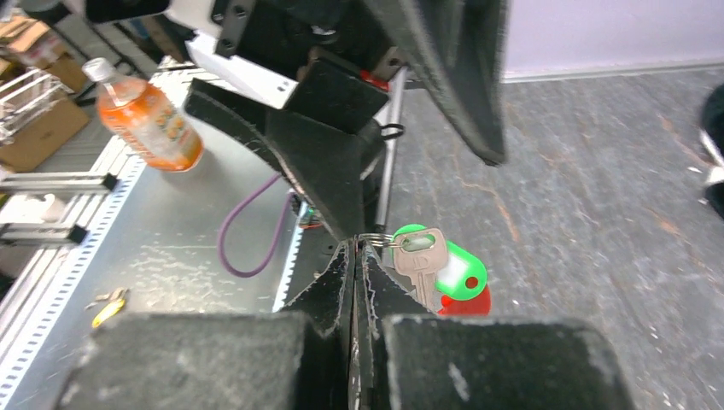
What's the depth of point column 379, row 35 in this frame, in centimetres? 18.7cm
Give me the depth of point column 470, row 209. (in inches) 19.3in
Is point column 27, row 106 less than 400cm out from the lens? yes
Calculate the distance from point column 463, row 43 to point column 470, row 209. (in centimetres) 37.2cm
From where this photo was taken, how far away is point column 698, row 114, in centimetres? 49.4cm
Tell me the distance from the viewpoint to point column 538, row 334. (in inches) 1.3in
